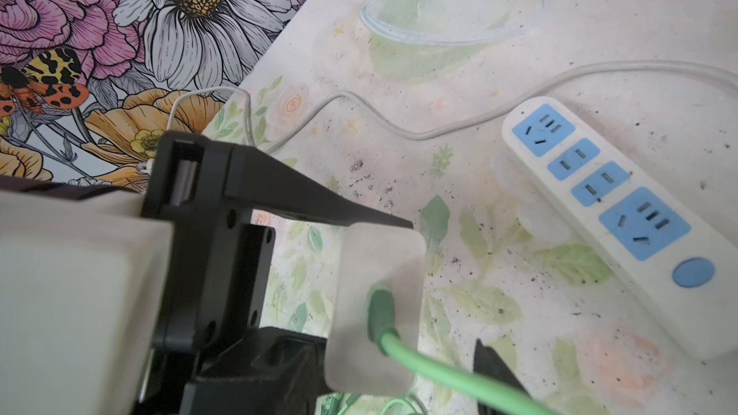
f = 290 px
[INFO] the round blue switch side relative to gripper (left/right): right
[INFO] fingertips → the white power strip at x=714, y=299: 8 inches
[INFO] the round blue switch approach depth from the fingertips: 3 inches
